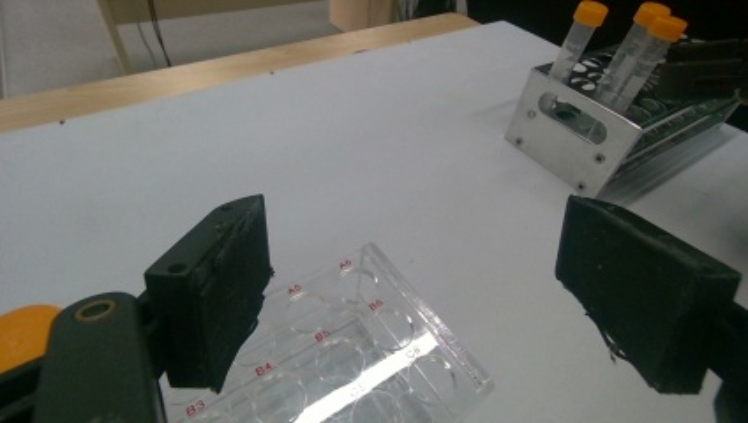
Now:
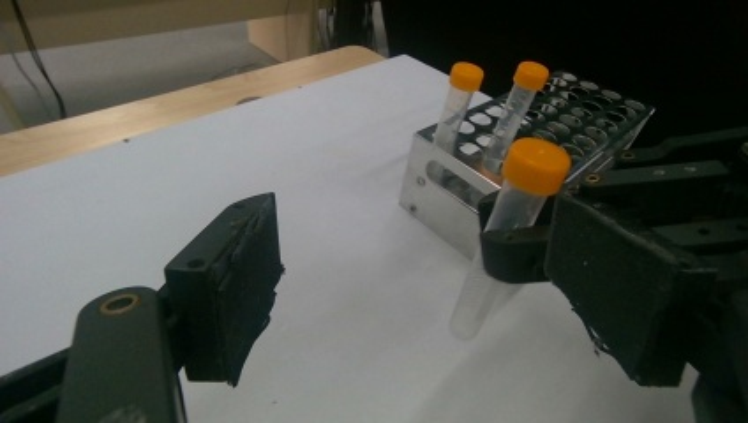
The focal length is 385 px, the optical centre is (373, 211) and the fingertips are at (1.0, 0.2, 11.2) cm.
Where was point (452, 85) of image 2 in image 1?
[578, 20]
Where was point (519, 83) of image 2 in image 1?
[639, 21]
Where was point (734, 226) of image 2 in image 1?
out of view
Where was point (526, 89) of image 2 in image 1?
[644, 26]
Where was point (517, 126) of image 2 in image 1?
[630, 67]
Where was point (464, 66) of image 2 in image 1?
[590, 3]
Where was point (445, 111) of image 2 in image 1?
[562, 51]
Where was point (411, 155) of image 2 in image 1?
[525, 90]
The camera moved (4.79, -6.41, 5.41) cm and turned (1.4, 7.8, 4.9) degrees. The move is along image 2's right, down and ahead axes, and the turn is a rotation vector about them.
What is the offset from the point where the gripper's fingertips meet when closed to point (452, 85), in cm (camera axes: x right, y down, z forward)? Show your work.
In image 1: (578, 20)
Lens distortion: small
Without the rotation = (578, 20) rotated by (-1.4, -7.8, -4.9) degrees = (498, 28)
Shift in y = 28 − 85 = -57 px
Pixels from centre = 28 − 211 = -183 px
Depth = (focal length × move down − pixels from centre × move ahead) ÷ shift = (385 × (-6.41) − (-183) × 5.41) ÷ (-57) = (-2467.85 − (-990.03)) ÷ (-57) = -1477.82 ÷ (-57) = 25.9 cm
Right of the camera = (x − centre x) × depth ÷ focal length = (452 − 373) × 25.9 ÷ 385 = 5.3 cm
Down from the camera = (y − centre y) × depth ÷ focal length = (85 − 211) × 25.9 ÷ 385 = -8.5 cm
Offset = (right, down, depth) − fingertips = (5.3, -8.5, 25.9) − (1.0, 0.2, 11.2) = (4.3, -8.7, 14.7) cm
Between the fingers? no
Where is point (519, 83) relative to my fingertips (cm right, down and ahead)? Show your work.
In image 1: (639, 21)
Lens distortion: small
Without the rotation = (639, 21) rotated by (-1.4, -7.8, -4.9) degrees = (551, 28)
Shift in y = 28 − 83 = -55 px
Pixels from centre = 28 − 211 = -183 px
Depth = (focal length × move down − pixels from centre × move ahead) ÷ shift = (385 × (-6.41) − (-183) × 5.41) ÷ (-55) = (-2467.85 − (-990.03)) ÷ (-55) = -1477.82 ÷ (-55) = 26.9 cm
Right of the camera = (x − centre x) × depth ÷ focal length = (519 − 373) × 26.9 ÷ 385 = 10.2 cm
Down from the camera = (y − centre y) × depth ÷ focal length = (83 − 211) × 26.9 ÷ 385 = -8.9 cm
Offset = (right, down, depth) − fingertips = (10.2, -8.9, 26.9) − (1.0, 0.2, 11.2) = (9.2, -9.1, 15.7) cm
Between the fingers? no
